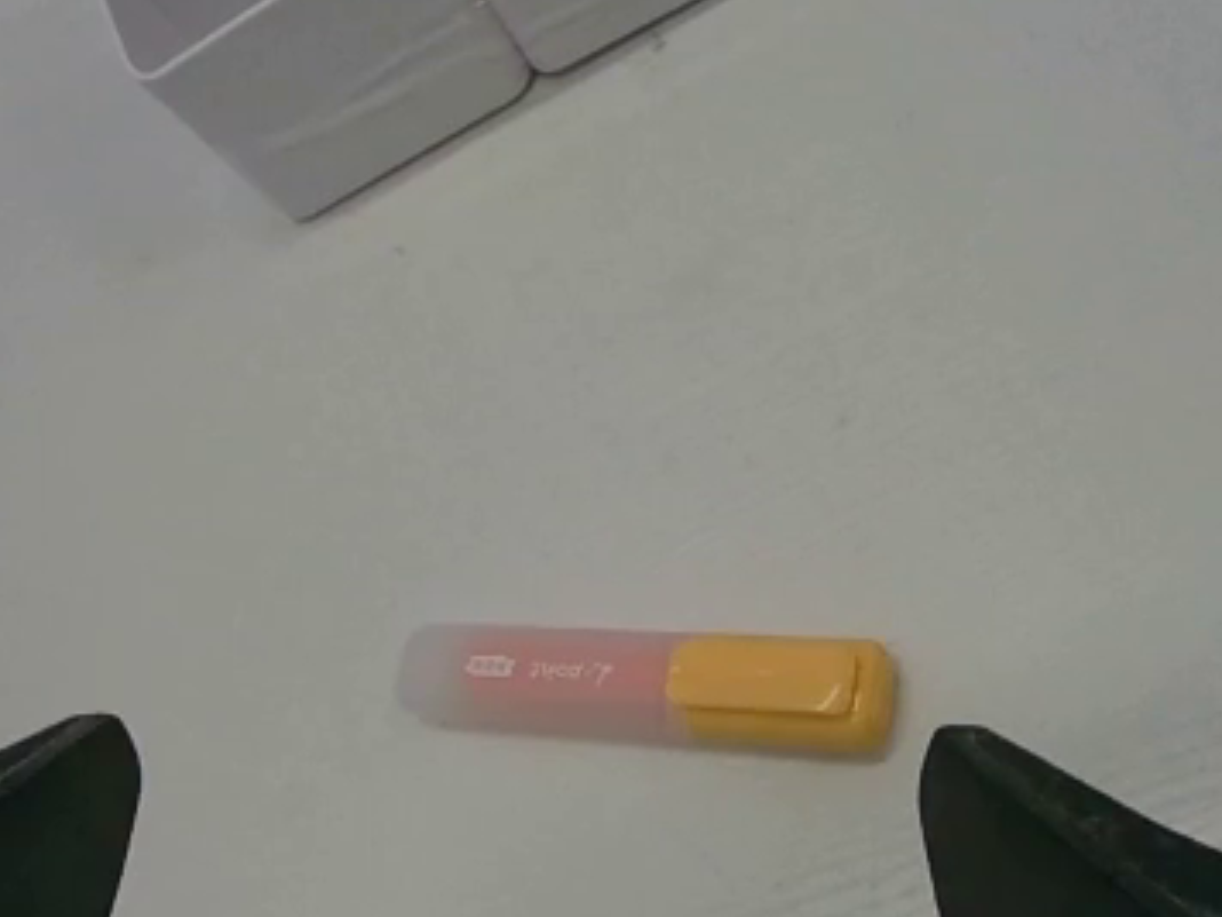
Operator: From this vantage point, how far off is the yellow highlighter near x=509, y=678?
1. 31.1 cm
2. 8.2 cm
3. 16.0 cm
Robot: 1
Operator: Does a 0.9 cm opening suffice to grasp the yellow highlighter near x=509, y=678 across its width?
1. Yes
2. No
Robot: 2
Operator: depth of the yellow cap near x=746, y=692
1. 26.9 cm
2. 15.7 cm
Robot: 1
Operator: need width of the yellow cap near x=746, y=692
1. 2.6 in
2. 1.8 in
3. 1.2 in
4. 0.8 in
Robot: 4
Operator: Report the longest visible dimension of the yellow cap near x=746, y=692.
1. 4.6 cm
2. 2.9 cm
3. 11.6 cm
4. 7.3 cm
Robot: 1
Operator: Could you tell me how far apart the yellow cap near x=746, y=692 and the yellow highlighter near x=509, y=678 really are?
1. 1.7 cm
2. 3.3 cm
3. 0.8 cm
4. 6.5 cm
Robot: 4
